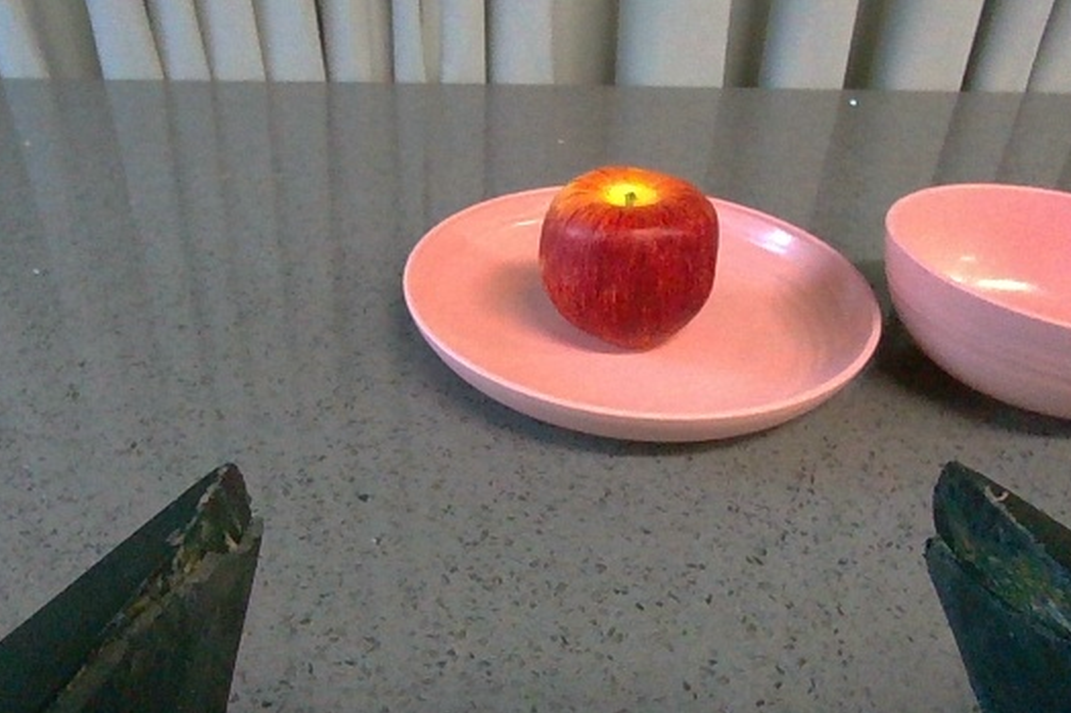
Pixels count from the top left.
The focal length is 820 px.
Input: Determine the physical width of the apple. In cm, please.
Output: 6.8
Input: I'm trying to tell which is farther from the camera, the bowl or the apple.
Output: bowl
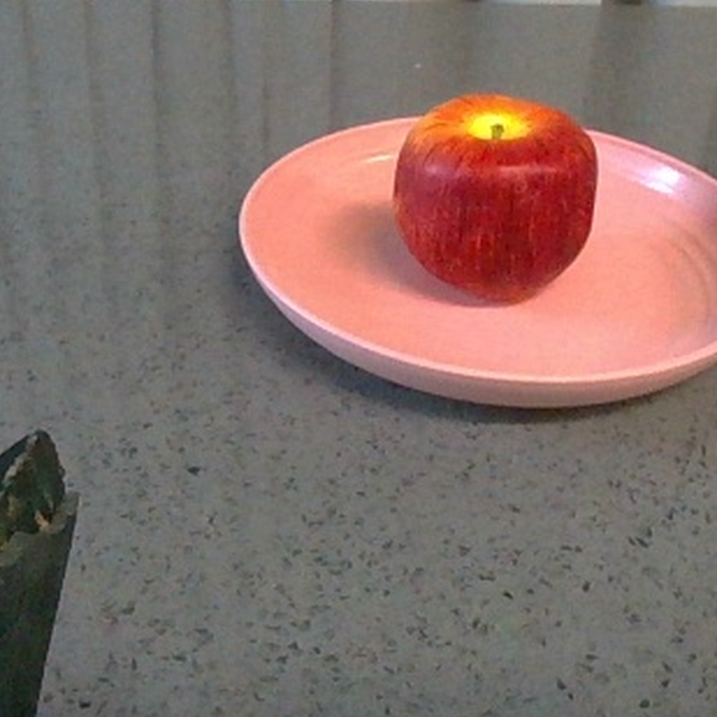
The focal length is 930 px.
Input: I'm trying to tell which is farther from the camera, the plate or the apple.
Output: plate
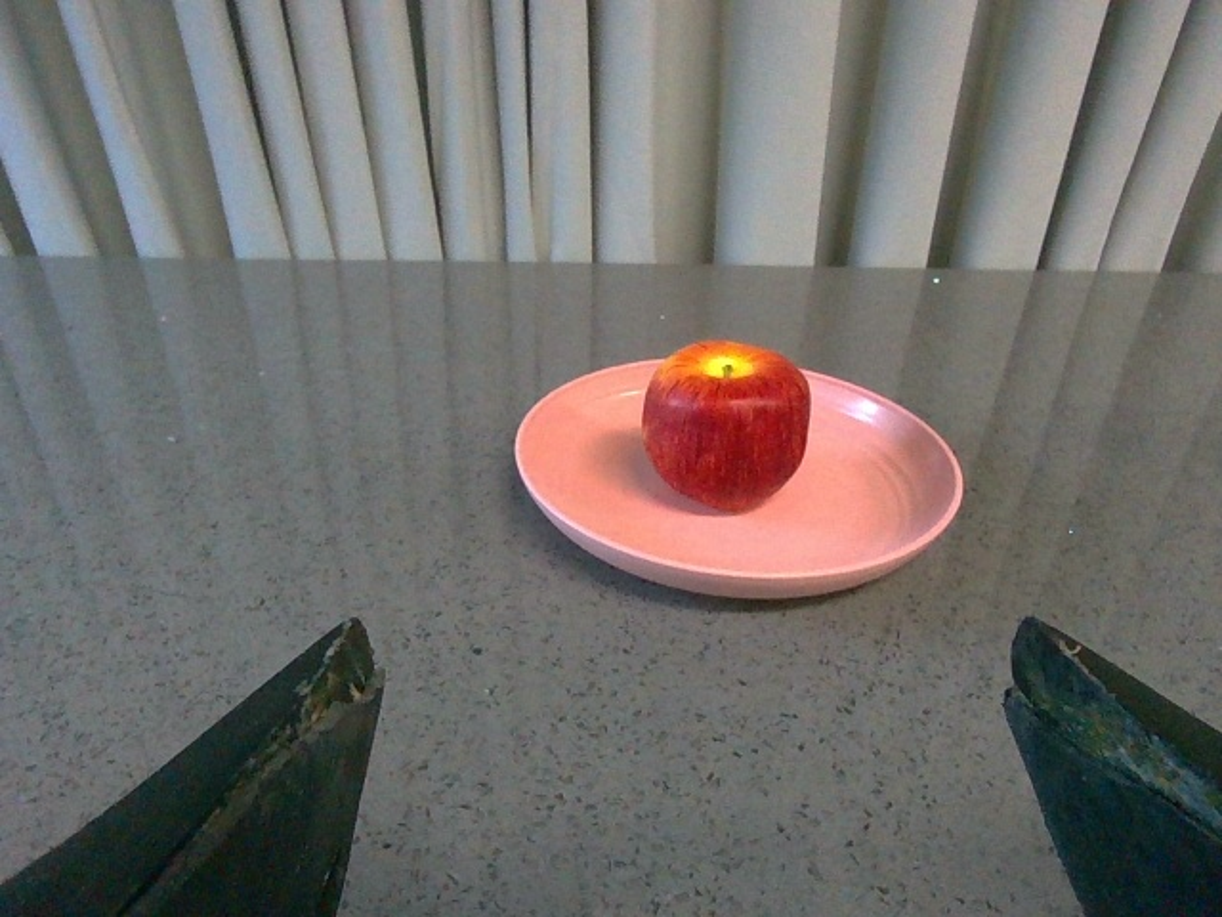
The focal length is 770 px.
Input: I'm trying to tell which is farther from the camera, the plate or the apple.
Output: plate
